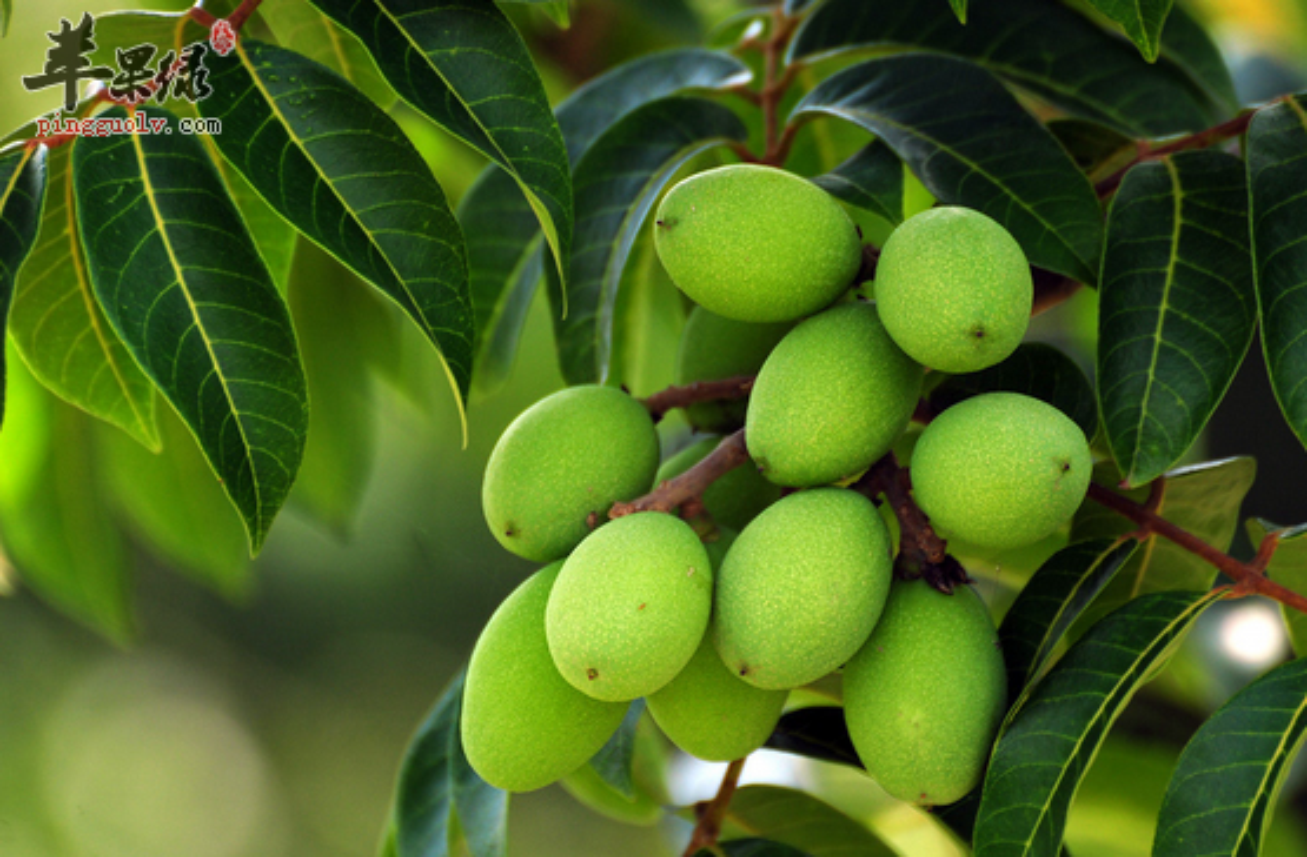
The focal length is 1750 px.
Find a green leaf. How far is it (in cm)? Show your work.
Location: (196, 304)
Opposite edges: (107, 111), (281, 502)
Span in pixels = √((281 - 107)² + (502 - 111)²) = 428 px
Physical span ≈ 7.0 cm
Depth = focal length × physical span / span in pixels = 1750 × 7.0 / 428 = 28.6 cm
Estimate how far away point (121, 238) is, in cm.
28.6
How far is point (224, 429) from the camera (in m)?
0.28
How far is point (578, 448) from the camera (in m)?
0.29
